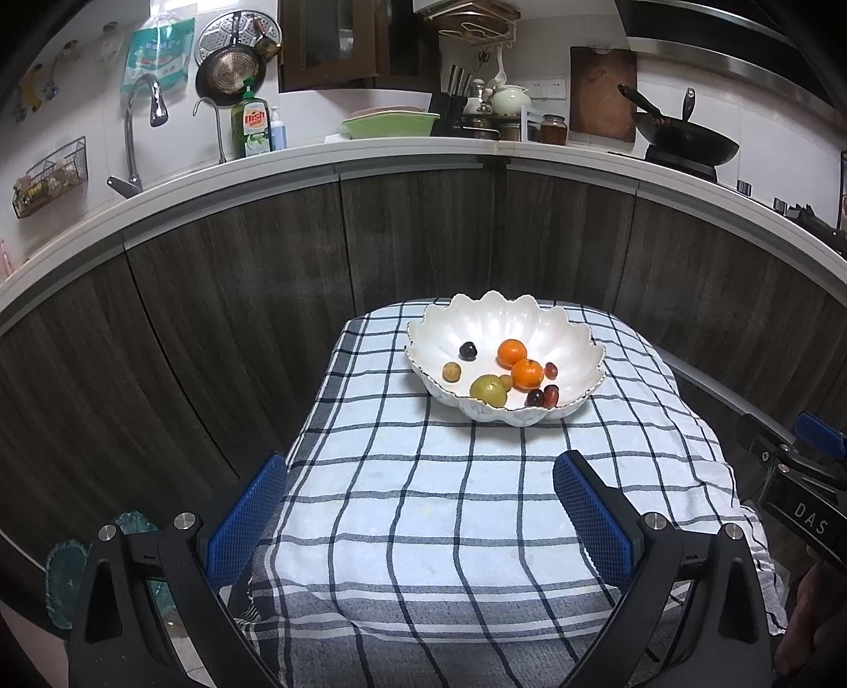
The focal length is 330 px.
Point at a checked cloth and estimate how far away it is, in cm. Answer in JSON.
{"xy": [419, 552], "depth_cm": 26.9}
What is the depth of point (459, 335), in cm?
52.7
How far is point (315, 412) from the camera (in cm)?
41.8
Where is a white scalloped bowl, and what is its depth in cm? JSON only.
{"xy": [486, 321], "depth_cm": 54.1}
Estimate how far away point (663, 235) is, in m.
0.480
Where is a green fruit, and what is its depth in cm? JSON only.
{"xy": [486, 388], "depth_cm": 38.5}
